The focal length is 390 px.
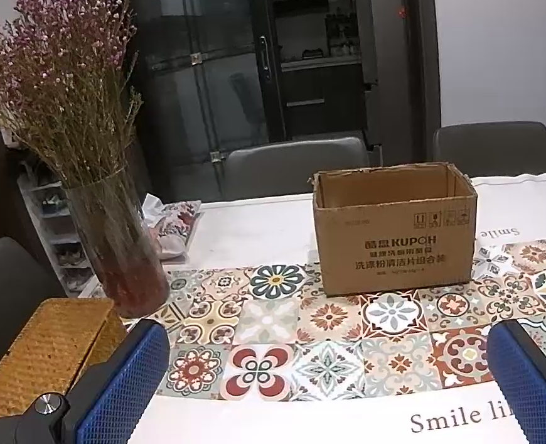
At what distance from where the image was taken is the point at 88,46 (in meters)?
0.456

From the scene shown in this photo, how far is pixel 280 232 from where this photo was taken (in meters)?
0.797

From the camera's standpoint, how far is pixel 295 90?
345.6 centimetres

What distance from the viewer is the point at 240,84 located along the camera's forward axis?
1747mm

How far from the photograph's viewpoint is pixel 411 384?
412mm

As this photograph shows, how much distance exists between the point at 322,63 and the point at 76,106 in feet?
10.477

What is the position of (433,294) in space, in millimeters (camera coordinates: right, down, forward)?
(240, 112, 542)

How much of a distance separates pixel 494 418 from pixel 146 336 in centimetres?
40.6

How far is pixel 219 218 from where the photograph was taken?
90.4cm

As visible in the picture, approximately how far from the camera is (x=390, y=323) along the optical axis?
0.512 m

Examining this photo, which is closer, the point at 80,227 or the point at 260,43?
the point at 80,227

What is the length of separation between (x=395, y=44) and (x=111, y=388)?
1.901 metres

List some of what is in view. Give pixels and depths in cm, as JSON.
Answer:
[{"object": "floral soft pouch", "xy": [172, 229], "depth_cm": 78.6}, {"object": "open brown cardboard box", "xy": [395, 238], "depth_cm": 51.8}, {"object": "woven basket box", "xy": [50, 351], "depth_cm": 43.7}, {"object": "tiled table runner", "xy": [332, 333], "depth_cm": 52.0}]

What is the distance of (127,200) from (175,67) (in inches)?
54.92

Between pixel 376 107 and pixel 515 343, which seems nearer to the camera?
pixel 515 343

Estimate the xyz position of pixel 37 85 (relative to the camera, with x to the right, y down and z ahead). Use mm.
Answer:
(-328, -180, 433)

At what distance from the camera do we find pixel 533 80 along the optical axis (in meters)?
1.384
